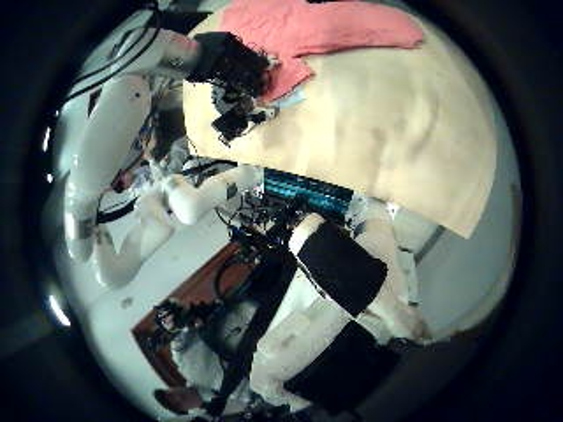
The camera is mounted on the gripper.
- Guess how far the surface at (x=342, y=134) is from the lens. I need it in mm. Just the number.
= 261
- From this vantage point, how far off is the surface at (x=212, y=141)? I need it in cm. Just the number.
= 50.8
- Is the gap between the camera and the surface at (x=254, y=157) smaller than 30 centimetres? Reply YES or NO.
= NO
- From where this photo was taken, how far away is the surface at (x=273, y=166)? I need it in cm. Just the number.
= 40.9
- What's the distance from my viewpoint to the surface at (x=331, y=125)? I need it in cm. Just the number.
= 26.3
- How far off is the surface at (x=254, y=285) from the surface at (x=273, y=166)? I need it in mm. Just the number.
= 592
